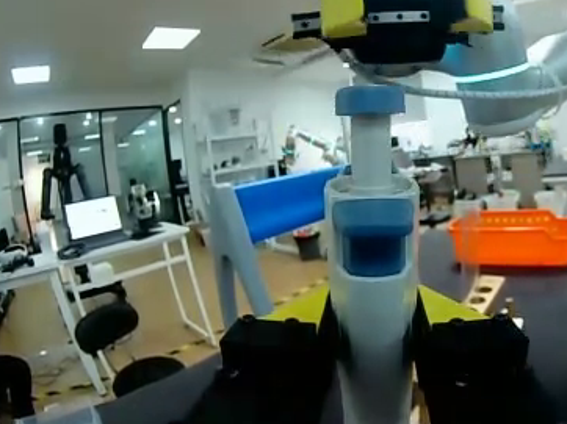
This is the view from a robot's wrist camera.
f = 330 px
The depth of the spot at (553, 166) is 163.1cm.
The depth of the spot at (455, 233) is 65.1cm.
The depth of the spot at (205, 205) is 497.2cm.
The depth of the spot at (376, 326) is 9.2cm.
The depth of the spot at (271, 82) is 545.9cm.
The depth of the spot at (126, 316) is 121.5cm.
